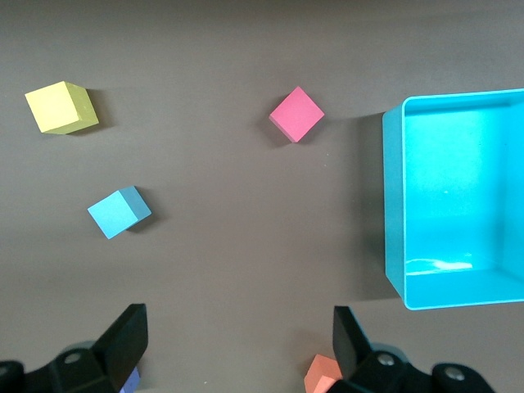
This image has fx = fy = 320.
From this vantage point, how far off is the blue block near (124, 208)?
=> about 49.1 cm
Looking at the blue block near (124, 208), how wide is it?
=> about 7.7 cm
